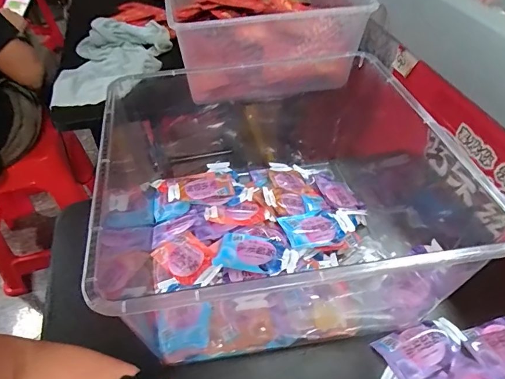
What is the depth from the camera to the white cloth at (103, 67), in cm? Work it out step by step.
Edge pixels: (50, 103), (170, 36)
True span parallel to the image plane ~ 26.4 cm
Apparent span = sqrt((170 - 50)**2 + (103 - 36)**2) = 137 px
Focal length ~ 380 px
Depth = focal length * true span / apparent span = 380 * 26.4 / 137 = 73.2 cm
